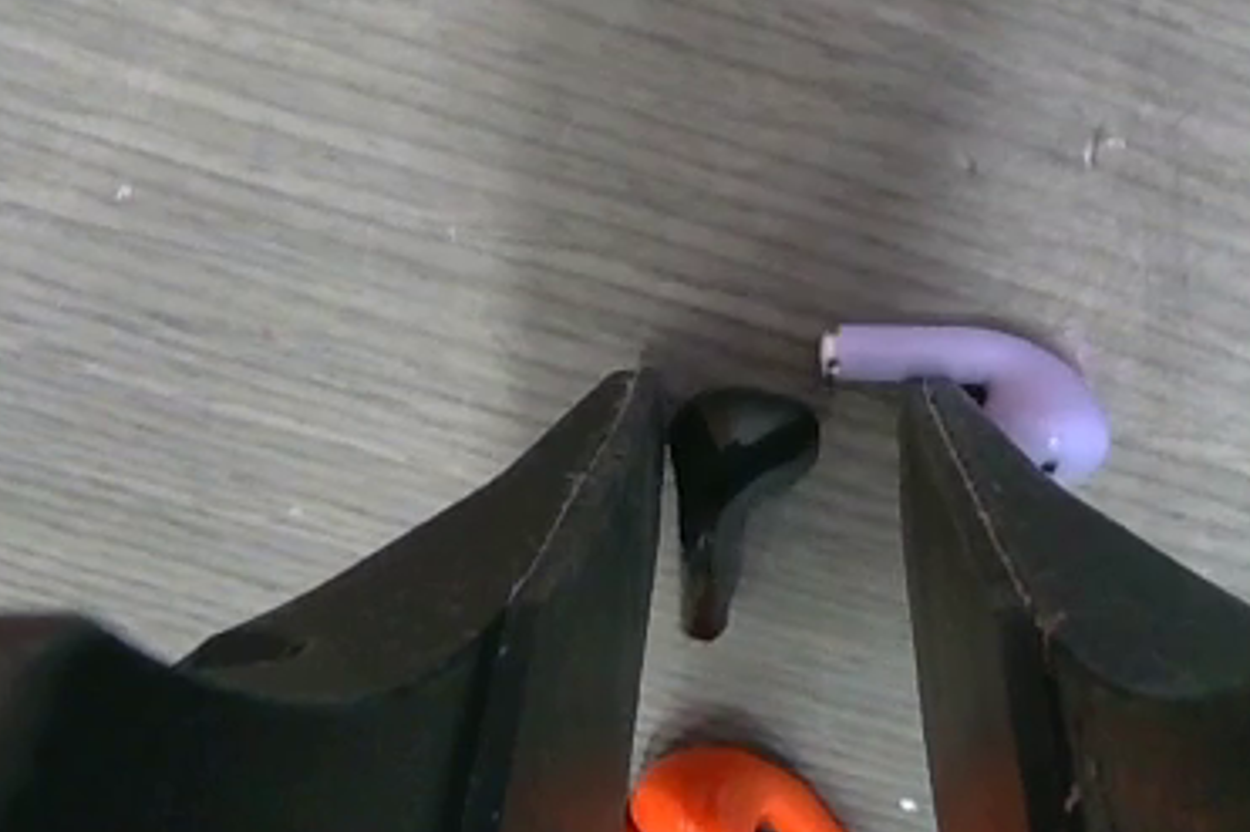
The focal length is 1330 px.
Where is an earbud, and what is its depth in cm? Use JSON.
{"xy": [1042, 405], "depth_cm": 14.6}
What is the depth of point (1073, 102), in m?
0.143
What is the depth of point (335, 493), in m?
0.154
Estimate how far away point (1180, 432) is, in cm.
15.3
